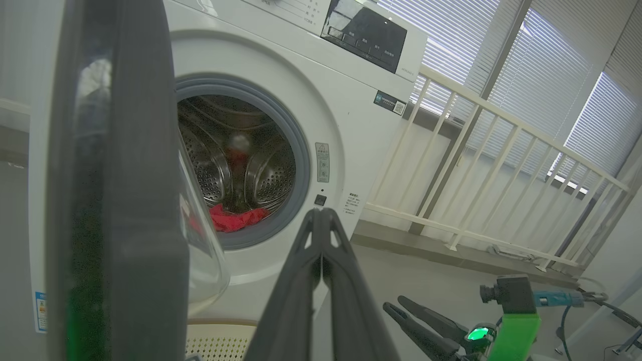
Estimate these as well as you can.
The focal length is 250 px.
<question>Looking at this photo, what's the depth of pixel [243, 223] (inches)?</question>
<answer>It's roughly 21 in from the lens.</answer>
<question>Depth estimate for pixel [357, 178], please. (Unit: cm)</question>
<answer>Estimated at 49 cm.</answer>
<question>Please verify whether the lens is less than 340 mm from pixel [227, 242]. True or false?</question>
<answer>False.</answer>
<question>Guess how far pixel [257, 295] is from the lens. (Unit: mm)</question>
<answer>I'd say 521 mm.</answer>
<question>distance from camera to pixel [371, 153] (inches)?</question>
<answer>The camera is 19 in from pixel [371, 153].</answer>
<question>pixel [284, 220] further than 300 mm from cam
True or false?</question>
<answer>True.</answer>
